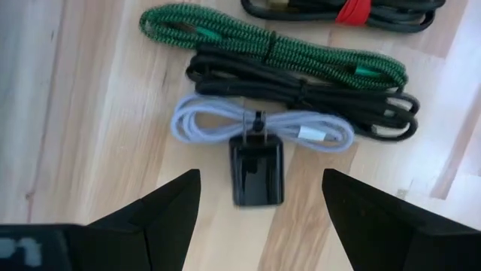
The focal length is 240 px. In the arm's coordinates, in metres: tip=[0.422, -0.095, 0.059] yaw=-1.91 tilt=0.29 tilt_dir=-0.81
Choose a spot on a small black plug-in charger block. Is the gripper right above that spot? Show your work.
Small black plug-in charger block: pixel (256, 150)
Going straight down, the gripper lands at: (252, 166)
Offset right in the image ≈ 0.002 m
Offset up in the image ≈ 0.009 m
Image right, in the arm's axes = (cos(yaw), sin(yaw)) = (cos(-1.91), sin(-1.91)) = (-0.333, -0.943)
Image up, in the arm's axes = (-sin(yaw), cos(yaw)) = (0.943, -0.333)
Move = offset right × image right + offset up × image up = 0.002 × (-0.333, -0.943) + 0.009 × (0.943, -0.333) = (0.008, -0.005) m
Goal = tip + move = (0.422, -0.095) + (0.008, -0.005) = (0.430, -0.100) m
Length of the move = √(0.008² + (-0.005)²) = 0.009 m
Lined up (within 0.02 m)? 0.009 < 0.02, so yes
